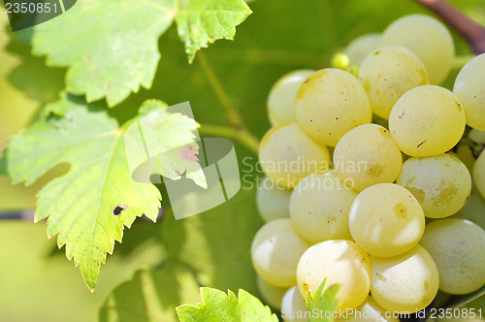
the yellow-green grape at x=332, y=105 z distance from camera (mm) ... 170
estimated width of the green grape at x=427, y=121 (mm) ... 17
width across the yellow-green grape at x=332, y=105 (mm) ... 18
